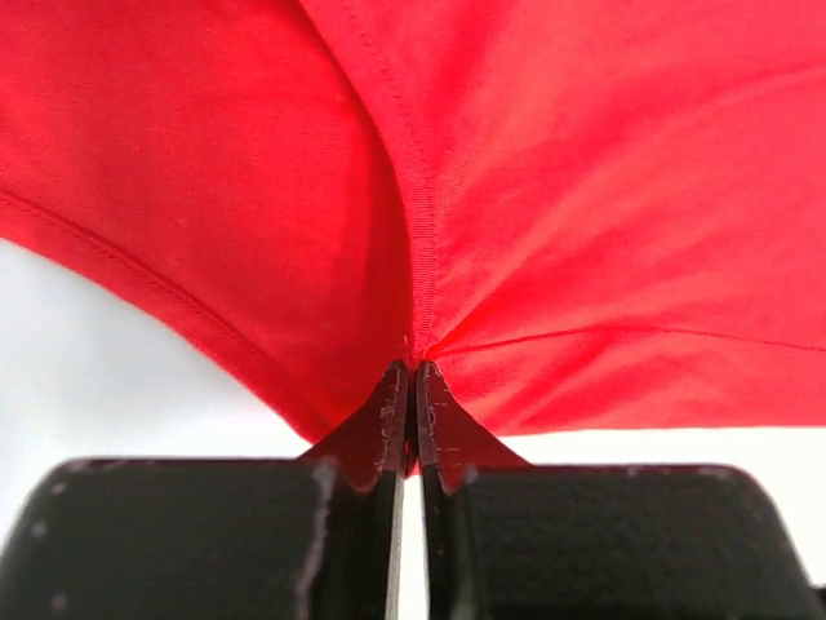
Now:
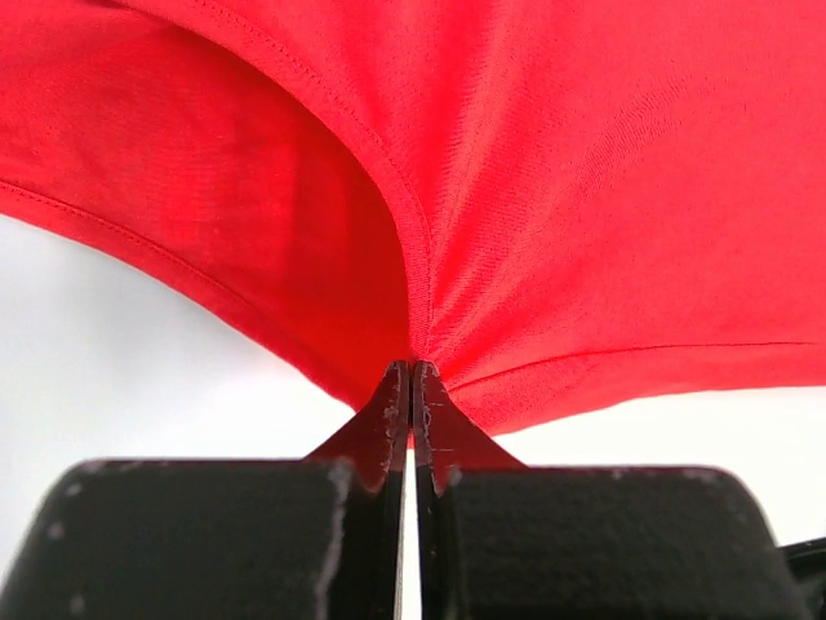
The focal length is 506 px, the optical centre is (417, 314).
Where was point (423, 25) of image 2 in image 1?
out of view
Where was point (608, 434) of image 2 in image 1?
hidden
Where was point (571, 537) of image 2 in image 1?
on the gripper
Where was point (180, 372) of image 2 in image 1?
[130, 408]
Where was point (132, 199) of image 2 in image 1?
[58, 172]
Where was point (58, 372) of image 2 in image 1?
out of view
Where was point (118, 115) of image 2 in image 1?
[30, 41]
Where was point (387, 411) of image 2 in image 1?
on the gripper
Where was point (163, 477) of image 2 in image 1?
on the gripper
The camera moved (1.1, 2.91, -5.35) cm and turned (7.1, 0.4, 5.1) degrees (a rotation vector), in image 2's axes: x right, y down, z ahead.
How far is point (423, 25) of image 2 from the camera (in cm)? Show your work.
Same point in image 1: out of view, so can't triangulate
Depth by eye: about 17.5 cm
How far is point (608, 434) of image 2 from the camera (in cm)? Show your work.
Same point in image 1: hidden, so can't triangulate
Depth by eye: about 27.7 cm
